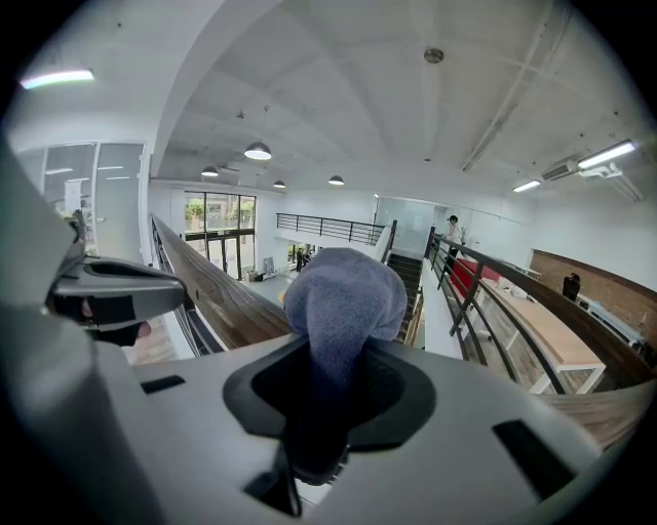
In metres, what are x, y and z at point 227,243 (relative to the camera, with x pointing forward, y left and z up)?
(6.724, 4.989, 0.766)

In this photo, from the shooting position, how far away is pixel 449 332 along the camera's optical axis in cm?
139.4

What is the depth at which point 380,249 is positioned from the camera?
4.367 m

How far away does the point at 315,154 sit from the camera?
5.197 meters

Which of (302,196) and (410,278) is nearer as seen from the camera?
(410,278)

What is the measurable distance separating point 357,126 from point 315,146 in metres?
1.777

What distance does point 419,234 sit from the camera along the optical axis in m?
6.423

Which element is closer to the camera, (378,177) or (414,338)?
(414,338)

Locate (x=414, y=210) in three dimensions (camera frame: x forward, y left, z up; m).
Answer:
(6.447, -3.840, 2.228)

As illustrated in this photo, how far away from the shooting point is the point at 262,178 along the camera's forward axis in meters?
6.757

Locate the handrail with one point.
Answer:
[222,297]

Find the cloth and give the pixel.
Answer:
[343, 297]

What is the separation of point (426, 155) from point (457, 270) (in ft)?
13.767

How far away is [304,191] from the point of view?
24.277 feet

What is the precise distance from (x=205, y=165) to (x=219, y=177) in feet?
2.506

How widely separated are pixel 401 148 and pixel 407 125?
1.268m

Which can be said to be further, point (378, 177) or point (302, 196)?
point (302, 196)

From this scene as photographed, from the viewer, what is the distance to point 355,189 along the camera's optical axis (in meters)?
5.984

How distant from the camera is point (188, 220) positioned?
16.690 feet
